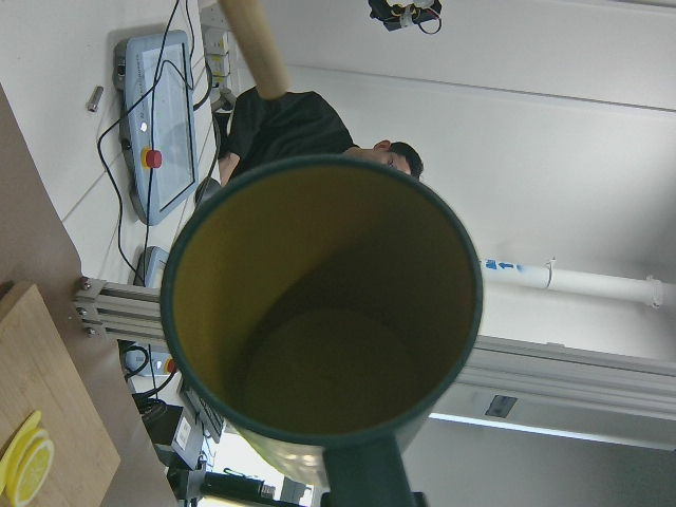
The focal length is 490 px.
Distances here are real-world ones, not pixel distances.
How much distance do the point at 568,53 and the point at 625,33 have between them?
22.5cm

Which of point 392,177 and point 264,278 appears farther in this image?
point 264,278

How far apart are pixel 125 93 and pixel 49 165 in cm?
17.9

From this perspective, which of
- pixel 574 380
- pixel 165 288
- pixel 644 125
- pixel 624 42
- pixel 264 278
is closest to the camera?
pixel 165 288

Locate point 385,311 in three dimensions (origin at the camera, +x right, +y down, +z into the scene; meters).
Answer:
(0.017, 0.020, 0.184)

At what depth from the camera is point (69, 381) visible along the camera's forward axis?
1.618 ft

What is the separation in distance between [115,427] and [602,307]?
2590 mm

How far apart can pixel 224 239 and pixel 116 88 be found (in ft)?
2.30

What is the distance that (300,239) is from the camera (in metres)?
0.16

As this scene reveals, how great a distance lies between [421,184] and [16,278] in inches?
16.46

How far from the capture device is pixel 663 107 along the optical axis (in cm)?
222.6

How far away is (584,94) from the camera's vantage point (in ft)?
7.36

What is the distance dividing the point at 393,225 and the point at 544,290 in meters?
2.72

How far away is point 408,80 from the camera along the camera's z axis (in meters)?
2.31

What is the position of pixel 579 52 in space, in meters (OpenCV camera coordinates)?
(1.043, -0.885, 2.122)

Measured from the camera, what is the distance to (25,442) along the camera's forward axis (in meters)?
0.42

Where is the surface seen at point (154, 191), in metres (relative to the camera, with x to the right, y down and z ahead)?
(-0.310, -0.109, 0.829)

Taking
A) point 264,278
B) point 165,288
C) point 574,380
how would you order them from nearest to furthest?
point 165,288
point 264,278
point 574,380

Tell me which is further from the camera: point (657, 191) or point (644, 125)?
point (657, 191)

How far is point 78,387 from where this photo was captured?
513mm

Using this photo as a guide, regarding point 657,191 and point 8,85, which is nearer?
point 8,85

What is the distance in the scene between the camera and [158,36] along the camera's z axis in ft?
2.56

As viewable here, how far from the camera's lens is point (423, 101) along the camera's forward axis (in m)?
2.37
